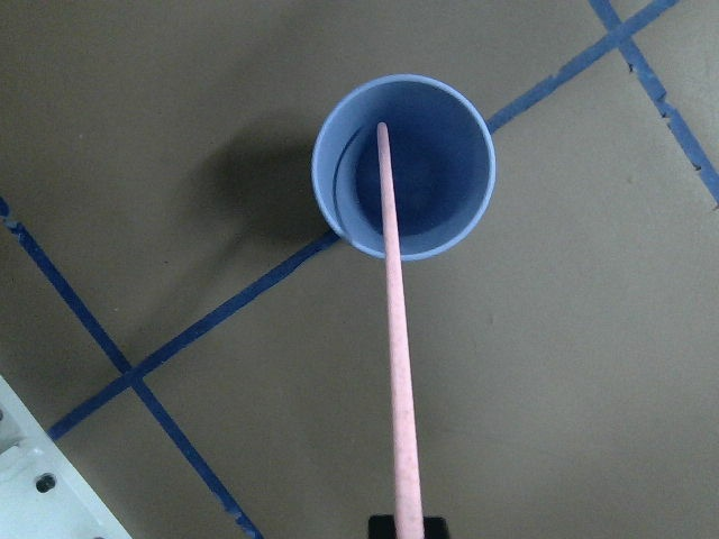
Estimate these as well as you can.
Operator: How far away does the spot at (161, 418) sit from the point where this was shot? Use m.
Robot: 0.369
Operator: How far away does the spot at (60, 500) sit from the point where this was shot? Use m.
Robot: 0.364
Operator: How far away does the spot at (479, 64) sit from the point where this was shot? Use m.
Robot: 0.327
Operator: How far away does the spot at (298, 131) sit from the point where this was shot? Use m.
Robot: 0.338
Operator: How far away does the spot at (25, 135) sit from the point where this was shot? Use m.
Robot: 0.348
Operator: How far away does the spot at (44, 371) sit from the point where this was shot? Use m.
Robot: 0.369
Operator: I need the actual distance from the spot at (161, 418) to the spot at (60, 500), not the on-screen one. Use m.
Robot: 0.090
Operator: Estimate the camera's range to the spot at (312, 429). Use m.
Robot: 0.366
